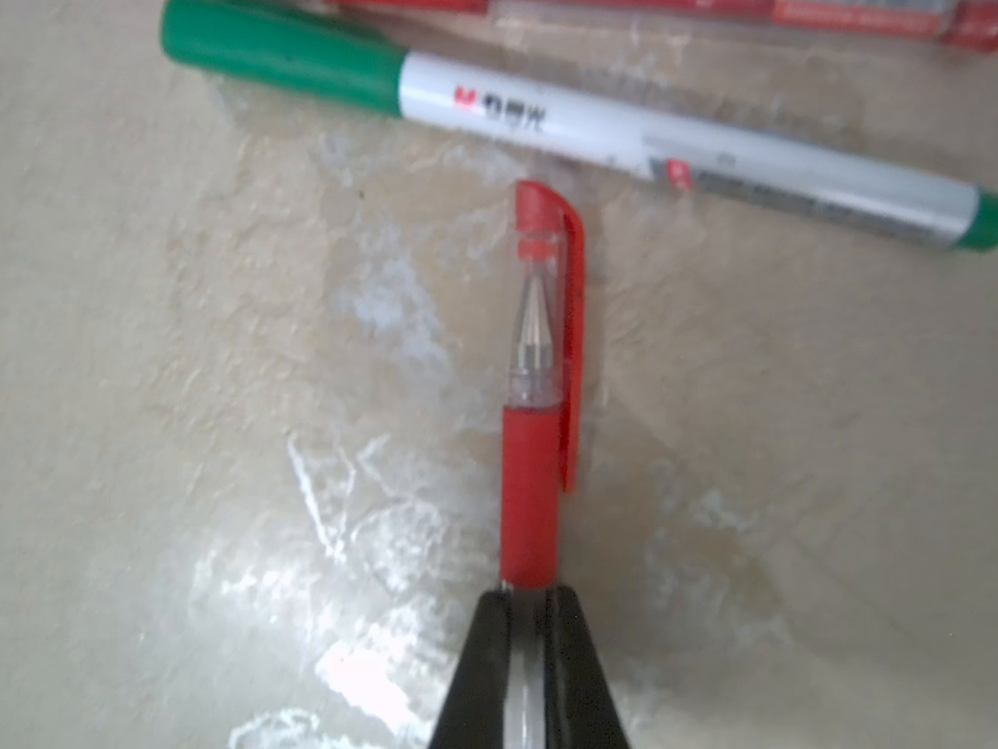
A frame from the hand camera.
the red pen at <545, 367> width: 0.5in
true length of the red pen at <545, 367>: 2.7in
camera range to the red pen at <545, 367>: 3.6in
